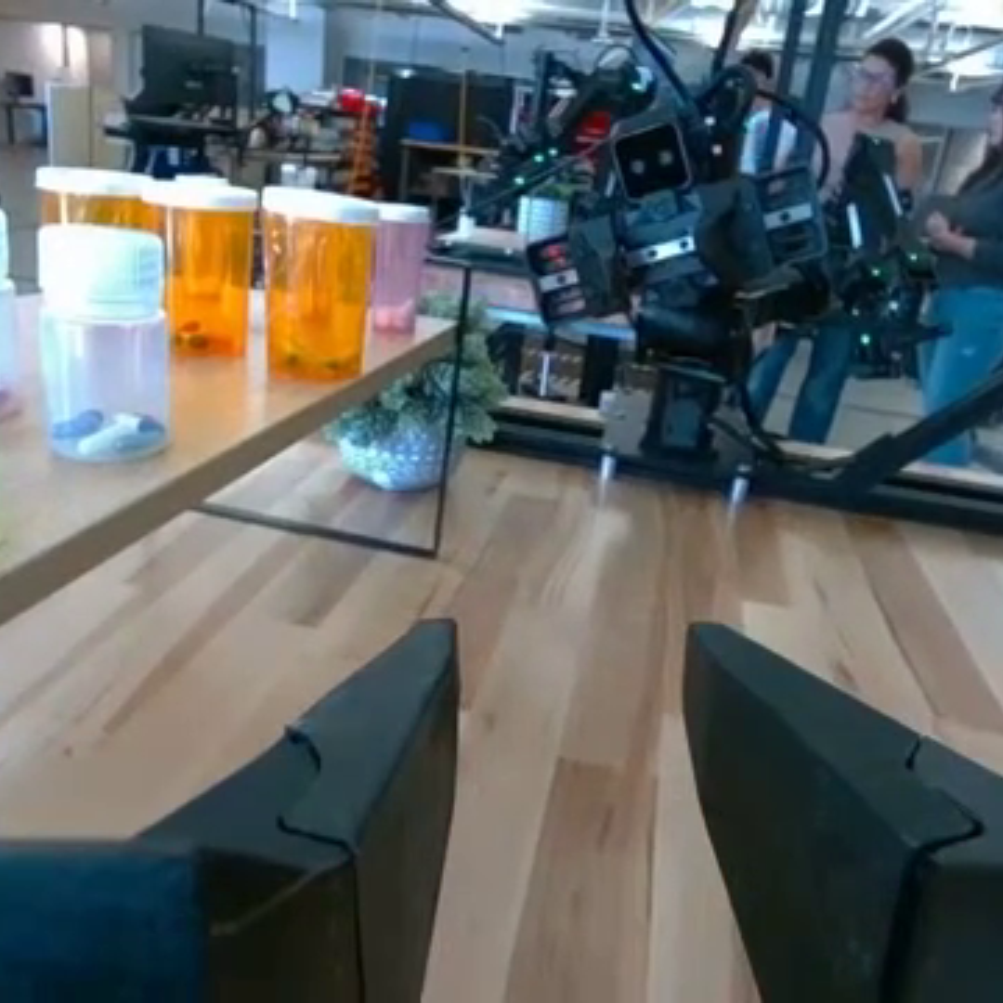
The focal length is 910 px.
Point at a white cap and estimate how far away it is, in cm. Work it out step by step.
Position in the image: (98, 260)
Edges: (101, 227), (101, 316)
Size in pixels = 316 − 227 = 89 px
Actual size ≈ 2.4 cm
Distance = focal length × actual size / size in pixels = 910 × 2.4 / 89 = 24.5 cm
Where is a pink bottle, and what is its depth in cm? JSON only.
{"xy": [402, 238], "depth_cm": 46.0}
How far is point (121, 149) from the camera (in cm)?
565.9
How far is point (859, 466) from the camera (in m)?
0.73
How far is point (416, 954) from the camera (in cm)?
7.9
